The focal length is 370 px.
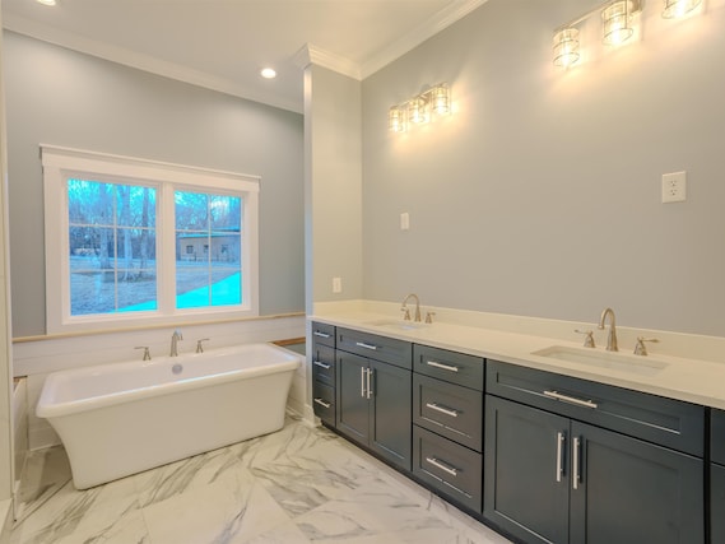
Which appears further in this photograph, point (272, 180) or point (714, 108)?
point (272, 180)

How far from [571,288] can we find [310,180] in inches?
77.5

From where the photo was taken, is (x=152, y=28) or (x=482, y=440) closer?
(x=482, y=440)

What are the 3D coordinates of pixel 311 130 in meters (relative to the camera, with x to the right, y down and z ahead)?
(-0.40, -1.11, 2.92)

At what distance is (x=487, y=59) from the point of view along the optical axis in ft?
7.60

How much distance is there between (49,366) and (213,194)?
6.06ft

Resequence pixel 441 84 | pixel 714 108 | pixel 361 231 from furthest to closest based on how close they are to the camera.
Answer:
pixel 361 231, pixel 441 84, pixel 714 108

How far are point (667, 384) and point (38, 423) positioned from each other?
3566mm

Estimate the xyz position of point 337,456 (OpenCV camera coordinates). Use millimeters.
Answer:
(-172, 1231, 2486)

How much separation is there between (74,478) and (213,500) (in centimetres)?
81

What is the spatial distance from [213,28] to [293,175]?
4.86ft

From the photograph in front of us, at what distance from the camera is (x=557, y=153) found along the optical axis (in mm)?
2009

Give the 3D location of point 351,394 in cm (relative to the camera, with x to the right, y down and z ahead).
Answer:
(-8, 84, 256)

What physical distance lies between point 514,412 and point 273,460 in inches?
63.0

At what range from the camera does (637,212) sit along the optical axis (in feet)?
5.67

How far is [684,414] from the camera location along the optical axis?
3.91 feet

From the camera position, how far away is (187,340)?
3.25 metres

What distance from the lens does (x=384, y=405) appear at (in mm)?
2309

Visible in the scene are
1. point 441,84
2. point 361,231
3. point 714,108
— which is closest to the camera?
point 714,108

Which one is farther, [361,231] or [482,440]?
[361,231]

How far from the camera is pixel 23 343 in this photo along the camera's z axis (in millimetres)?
2534

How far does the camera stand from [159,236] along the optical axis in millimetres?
3208

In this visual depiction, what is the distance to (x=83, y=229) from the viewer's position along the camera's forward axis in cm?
288
